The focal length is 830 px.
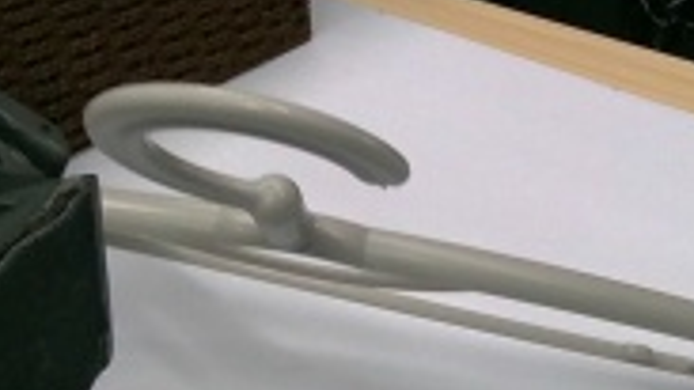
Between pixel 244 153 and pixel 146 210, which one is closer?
pixel 146 210

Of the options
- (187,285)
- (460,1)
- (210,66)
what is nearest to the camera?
(187,285)

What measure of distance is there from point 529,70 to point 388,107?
0.322 ft

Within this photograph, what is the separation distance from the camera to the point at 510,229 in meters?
0.40

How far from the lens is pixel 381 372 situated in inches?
13.17

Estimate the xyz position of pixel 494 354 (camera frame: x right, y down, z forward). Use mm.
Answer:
(61, 64, 335)

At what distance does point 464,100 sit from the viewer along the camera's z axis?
19.70 inches

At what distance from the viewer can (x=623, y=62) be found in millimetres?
544

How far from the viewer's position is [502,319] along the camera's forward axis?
1.101 ft

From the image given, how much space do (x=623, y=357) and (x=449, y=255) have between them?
13.0 centimetres

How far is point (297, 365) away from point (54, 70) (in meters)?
0.23

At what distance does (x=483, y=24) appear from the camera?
2.014ft

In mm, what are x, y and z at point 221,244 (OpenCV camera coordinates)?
(-33, 13, 230)

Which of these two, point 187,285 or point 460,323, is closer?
point 460,323

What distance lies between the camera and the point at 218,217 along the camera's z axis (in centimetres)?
22.8

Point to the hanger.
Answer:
(513, 278)

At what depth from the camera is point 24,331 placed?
0.08 m

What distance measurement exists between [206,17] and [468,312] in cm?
27.5
